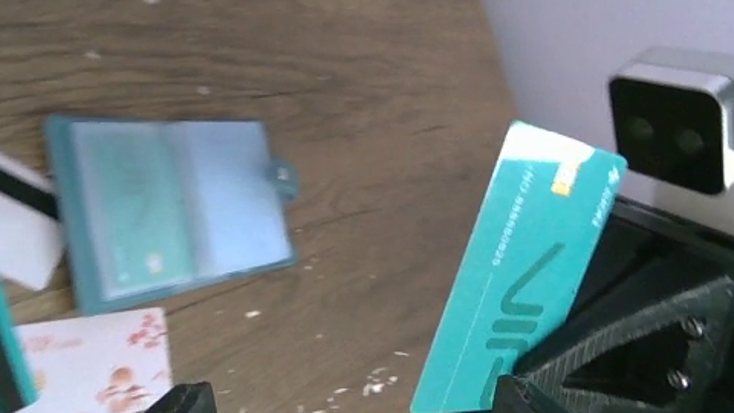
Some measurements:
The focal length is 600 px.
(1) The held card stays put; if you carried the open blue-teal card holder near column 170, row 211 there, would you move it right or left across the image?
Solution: right
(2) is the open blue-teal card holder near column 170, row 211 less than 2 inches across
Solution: No
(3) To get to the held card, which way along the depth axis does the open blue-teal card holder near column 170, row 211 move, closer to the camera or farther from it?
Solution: closer
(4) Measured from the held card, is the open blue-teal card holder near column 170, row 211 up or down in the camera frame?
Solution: up
